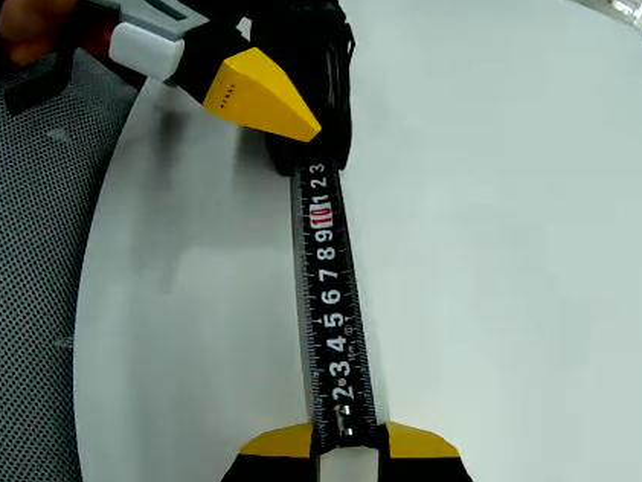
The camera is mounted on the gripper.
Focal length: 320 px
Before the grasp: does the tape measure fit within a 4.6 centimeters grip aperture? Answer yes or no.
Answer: Yes.
